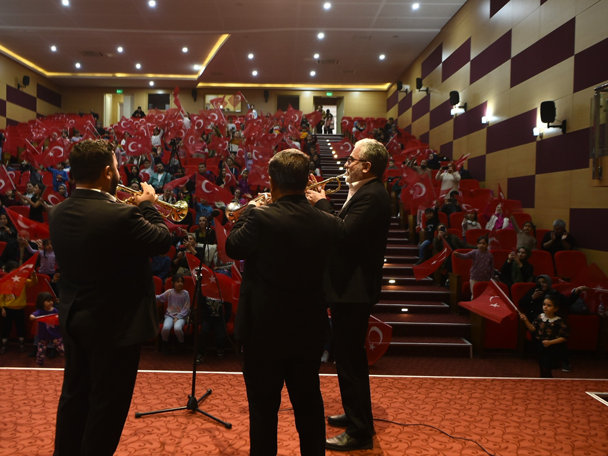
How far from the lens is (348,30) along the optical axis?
11601mm

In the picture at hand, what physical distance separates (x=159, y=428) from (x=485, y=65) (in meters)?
8.78

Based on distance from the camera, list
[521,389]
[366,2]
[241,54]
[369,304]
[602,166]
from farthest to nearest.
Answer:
[241,54], [366,2], [602,166], [521,389], [369,304]

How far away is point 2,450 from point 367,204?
7.12 ft

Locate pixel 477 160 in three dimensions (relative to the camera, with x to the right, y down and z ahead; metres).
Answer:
(3.37, -1.31, 9.28)

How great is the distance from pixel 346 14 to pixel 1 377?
32.3 feet

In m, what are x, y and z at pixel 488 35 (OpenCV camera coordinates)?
(3.43, -3.57, 8.85)

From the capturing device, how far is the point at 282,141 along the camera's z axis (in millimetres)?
10849

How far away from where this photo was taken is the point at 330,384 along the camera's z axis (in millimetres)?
3457

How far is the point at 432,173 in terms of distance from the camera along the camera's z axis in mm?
9078

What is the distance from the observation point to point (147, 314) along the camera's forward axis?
5.79ft

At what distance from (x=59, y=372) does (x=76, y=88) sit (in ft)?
54.3

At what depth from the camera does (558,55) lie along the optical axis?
6.72 metres

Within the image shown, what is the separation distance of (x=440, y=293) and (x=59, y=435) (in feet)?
15.6

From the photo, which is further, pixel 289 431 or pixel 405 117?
pixel 405 117

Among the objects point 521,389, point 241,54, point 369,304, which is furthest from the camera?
point 241,54

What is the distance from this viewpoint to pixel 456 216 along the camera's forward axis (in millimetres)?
6838

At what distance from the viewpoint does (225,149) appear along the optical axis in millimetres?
9472

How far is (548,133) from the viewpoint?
22.5 feet

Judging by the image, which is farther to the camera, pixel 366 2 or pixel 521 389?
pixel 366 2

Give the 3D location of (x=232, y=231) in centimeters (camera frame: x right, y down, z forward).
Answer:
(-27, 1, 175)

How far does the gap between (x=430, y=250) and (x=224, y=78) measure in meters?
12.4
